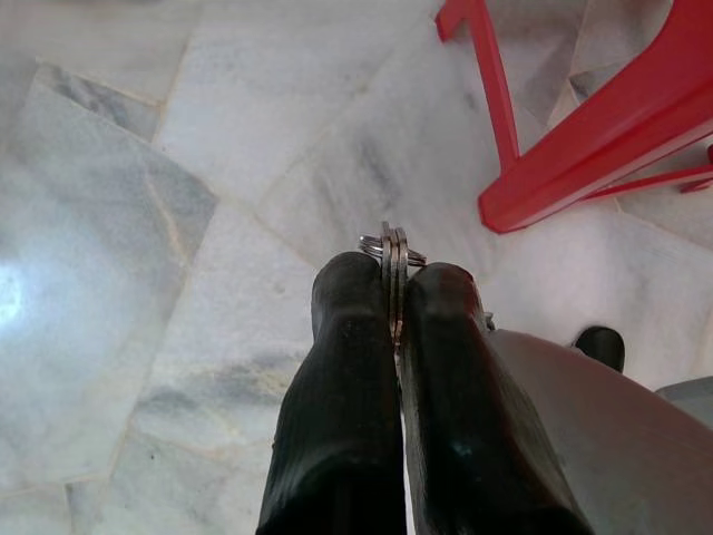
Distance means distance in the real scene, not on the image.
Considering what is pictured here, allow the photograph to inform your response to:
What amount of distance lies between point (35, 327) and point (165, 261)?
0.710 feet

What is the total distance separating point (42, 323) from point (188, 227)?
10.15 inches

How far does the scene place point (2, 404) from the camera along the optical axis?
0.66 m

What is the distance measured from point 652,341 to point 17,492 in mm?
944

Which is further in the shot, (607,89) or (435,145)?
(435,145)

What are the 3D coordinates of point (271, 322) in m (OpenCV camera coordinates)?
(-0.126, 0.075, 0.643)

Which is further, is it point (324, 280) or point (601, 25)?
point (601, 25)

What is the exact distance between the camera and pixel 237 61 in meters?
0.65

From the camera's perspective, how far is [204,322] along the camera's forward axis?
647 mm

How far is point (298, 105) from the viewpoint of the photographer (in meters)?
0.65

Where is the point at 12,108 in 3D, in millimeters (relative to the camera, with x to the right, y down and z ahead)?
(-511, -239, 658)

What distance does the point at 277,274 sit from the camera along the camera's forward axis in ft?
2.11

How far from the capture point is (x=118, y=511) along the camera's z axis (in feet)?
2.14

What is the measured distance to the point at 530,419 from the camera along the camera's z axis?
0.201ft

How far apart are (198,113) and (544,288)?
55.9 cm

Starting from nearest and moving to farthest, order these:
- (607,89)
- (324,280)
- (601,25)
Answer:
1. (324,280)
2. (607,89)
3. (601,25)

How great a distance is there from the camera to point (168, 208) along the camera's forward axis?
65.0 cm

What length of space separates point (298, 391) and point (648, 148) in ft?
1.17

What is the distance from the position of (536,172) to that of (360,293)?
43.1 cm

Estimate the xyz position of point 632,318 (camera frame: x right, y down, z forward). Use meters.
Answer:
(0.391, 0.069, 0.638)

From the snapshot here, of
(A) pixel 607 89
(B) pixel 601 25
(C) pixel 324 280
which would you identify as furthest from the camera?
(B) pixel 601 25

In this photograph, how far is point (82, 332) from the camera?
653 millimetres

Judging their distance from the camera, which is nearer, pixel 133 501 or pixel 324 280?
pixel 324 280
